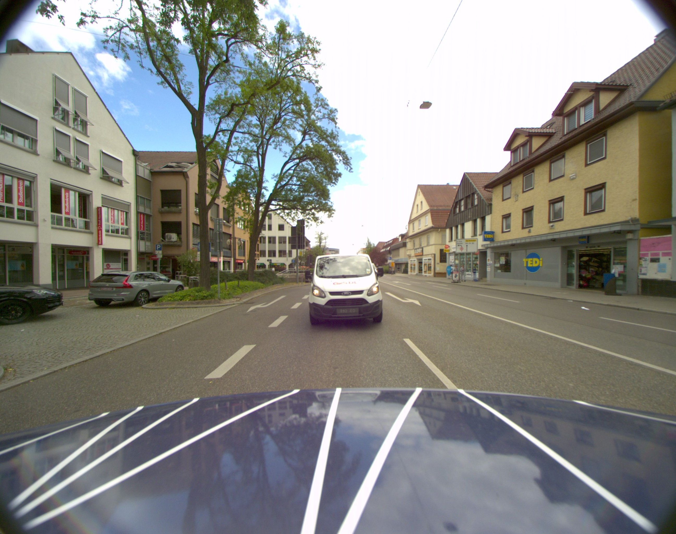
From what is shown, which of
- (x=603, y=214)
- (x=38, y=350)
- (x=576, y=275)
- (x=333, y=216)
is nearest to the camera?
(x=38, y=350)

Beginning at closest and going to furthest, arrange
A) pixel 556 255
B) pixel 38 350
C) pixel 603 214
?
pixel 38 350 < pixel 603 214 < pixel 556 255

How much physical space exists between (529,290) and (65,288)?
3246 cm

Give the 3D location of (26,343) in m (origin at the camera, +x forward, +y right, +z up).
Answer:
(6.02, -7.92, -1.87)

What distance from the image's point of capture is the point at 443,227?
3340 centimetres

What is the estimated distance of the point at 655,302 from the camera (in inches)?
382

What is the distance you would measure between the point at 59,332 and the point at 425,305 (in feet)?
39.7

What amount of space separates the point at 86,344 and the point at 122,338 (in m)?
0.64

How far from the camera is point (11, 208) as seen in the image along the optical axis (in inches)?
513

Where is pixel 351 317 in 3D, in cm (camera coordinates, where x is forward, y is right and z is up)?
(568, 30, -114)

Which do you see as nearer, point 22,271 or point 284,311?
point 284,311

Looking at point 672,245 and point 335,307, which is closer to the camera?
point 335,307

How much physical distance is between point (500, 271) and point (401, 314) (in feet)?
55.8

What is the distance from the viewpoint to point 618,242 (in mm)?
11641

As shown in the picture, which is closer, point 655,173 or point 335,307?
point 335,307

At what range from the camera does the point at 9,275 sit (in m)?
14.7

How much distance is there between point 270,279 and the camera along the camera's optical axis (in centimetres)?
2114

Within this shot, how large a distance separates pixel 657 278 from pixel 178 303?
835 inches

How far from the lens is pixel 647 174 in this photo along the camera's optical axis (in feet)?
35.8

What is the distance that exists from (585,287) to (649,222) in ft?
15.1

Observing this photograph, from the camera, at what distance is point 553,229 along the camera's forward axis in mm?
15242

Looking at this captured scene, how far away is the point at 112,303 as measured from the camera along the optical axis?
33.6 ft

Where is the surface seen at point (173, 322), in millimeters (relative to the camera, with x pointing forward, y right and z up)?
(7928, -5539, -1762)
